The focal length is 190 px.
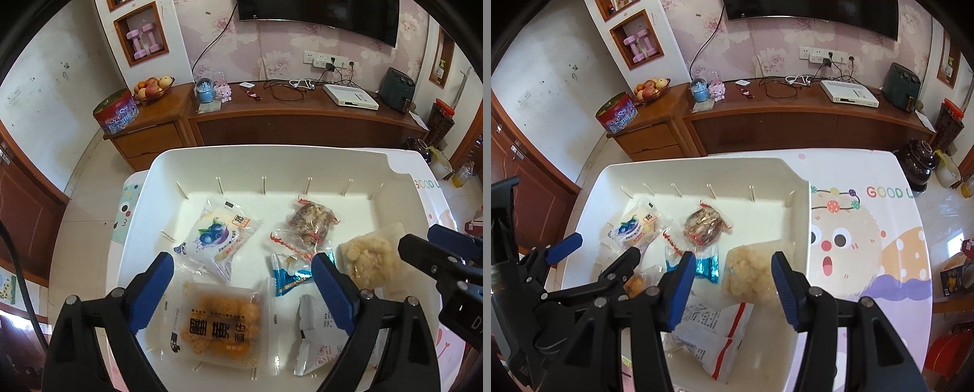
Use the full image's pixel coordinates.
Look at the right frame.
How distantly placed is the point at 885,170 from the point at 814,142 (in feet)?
2.902

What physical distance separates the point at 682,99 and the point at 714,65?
368 millimetres

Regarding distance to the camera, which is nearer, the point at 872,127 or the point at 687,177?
the point at 687,177

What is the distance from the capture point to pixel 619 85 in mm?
1836

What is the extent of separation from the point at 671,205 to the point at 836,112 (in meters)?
0.966

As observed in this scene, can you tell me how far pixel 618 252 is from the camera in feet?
0.761

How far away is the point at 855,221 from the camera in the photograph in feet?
0.726

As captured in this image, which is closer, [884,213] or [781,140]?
[884,213]

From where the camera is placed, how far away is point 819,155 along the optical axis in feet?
0.928

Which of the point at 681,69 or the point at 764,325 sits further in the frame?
the point at 681,69

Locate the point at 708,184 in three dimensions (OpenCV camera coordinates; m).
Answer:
(-0.033, -0.032, 0.250)

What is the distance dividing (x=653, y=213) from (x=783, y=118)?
35.62 inches

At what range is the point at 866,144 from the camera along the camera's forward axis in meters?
0.934

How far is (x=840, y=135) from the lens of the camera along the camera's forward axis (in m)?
0.925

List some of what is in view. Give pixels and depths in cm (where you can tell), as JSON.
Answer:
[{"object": "white packet", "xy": [716, 335], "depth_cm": 14.5}, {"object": "white bin", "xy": [684, 169], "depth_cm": 23.1}, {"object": "pale crumbly packet", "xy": [750, 274], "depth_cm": 18.7}, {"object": "dark pot", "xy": [918, 163]}, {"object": "cartoon-print cover", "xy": [868, 235], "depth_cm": 20.7}]

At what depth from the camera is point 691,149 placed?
3.590ft

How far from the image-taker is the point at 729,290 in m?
0.195

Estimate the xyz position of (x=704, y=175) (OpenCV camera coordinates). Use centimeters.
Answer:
(-3.8, -4.1, 23.5)
